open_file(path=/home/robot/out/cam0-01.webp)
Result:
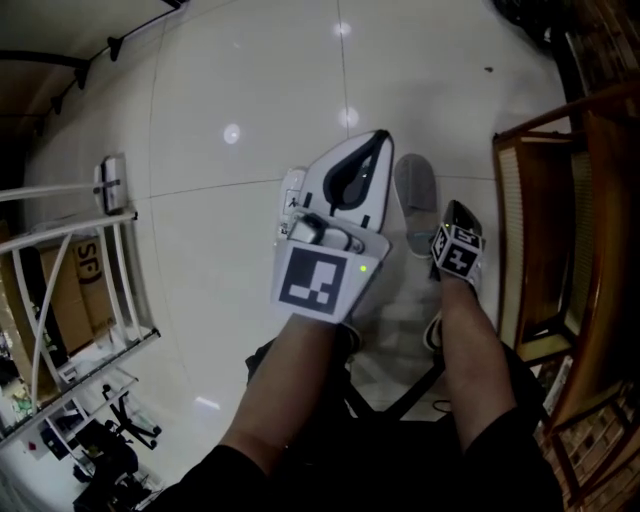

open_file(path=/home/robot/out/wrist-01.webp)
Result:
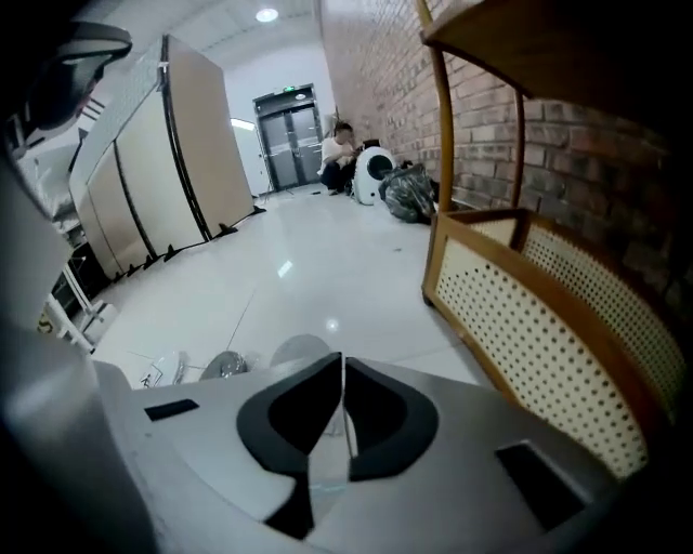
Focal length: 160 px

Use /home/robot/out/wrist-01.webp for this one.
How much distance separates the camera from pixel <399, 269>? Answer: 441 mm
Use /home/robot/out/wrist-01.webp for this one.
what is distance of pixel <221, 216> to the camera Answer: 1126 mm
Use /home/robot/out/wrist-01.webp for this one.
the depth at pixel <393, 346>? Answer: 262 mm
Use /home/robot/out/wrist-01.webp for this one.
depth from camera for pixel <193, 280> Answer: 566 mm
